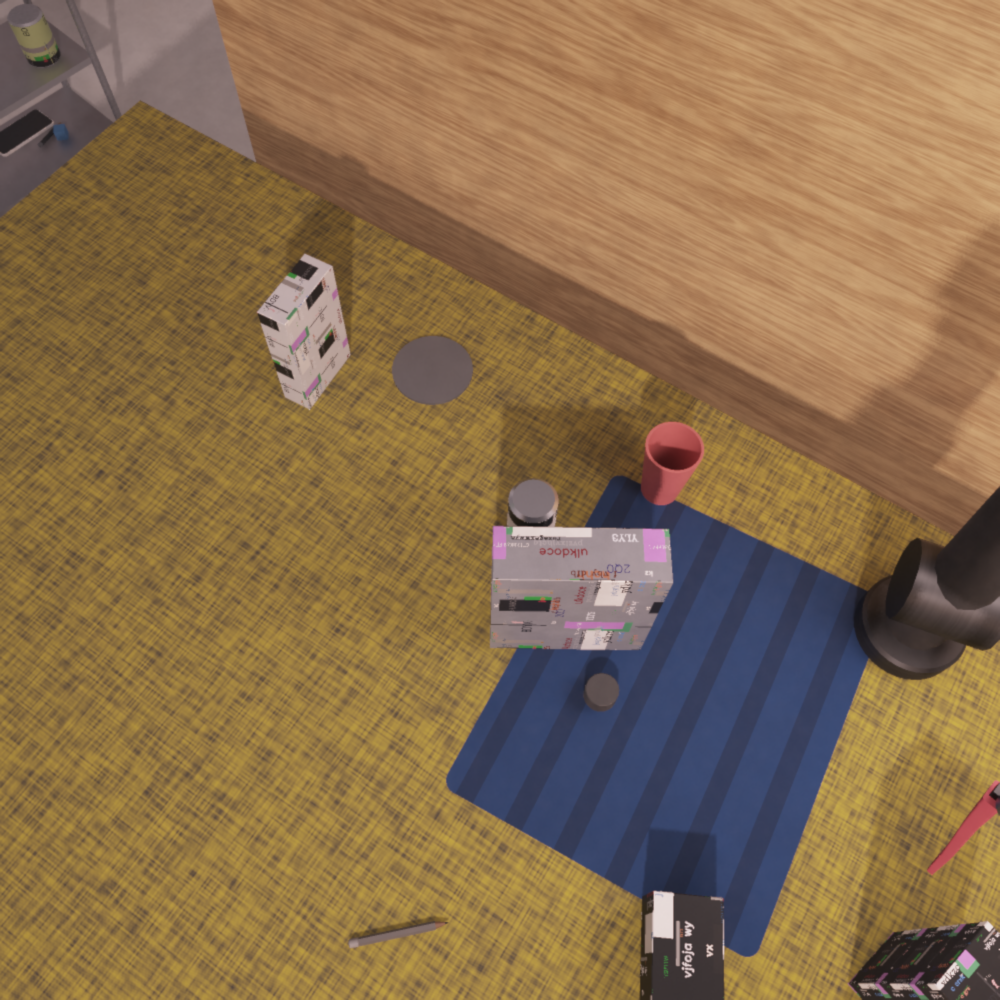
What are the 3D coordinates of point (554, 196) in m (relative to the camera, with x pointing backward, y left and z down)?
(-1.391, -0.079, -0.441)

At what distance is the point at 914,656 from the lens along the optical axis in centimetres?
104.6

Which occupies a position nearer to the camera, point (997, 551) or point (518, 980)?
point (997, 551)

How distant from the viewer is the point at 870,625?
106.1 cm

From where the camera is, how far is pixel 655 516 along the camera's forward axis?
1.155 meters

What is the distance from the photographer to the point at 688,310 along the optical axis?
1416 millimetres

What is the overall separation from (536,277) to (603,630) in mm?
745

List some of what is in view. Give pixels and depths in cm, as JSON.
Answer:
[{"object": "coaster", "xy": [432, 370], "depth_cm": 123.9}, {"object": "cylinder", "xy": [601, 692], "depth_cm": 103.1}]

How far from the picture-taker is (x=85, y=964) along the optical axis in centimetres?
92.7

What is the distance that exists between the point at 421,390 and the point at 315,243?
0.950 ft

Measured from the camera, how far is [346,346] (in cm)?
122.9

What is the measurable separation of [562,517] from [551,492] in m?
0.140

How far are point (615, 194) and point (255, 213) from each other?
1.663 feet

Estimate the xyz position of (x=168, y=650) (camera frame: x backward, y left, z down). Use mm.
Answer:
(-1069, 370, 168)

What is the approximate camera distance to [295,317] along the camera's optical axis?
107.1 centimetres

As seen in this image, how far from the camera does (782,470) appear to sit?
3.897 ft

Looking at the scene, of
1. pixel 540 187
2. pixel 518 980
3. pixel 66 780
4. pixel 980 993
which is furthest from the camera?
pixel 540 187

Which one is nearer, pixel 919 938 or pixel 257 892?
pixel 919 938
